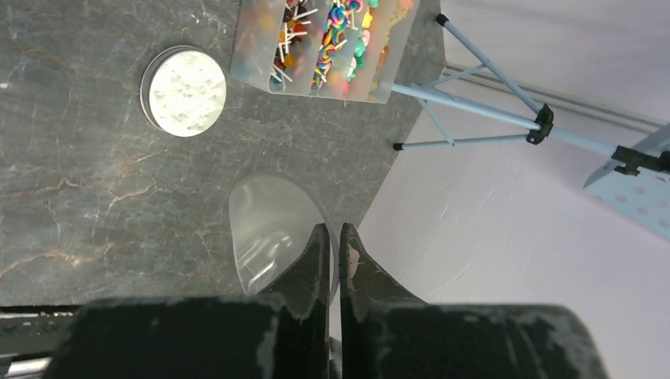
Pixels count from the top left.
How far from the camera would you say the spot at (x=600, y=342) is? [millimetres] Format: JSON
=> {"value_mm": 681}
Which is farther away in this picture, the spot at (x=478, y=110) or the spot at (x=366, y=202)? Format: JSON
=> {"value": "spot at (x=366, y=202)"}
Camera-to-spot at (x=256, y=26) range? [millimetres] Format: JSON
=> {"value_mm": 337}
camera to the spot at (x=644, y=11) distance pls
[millimetres] Format: JSON
=> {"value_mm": 555}
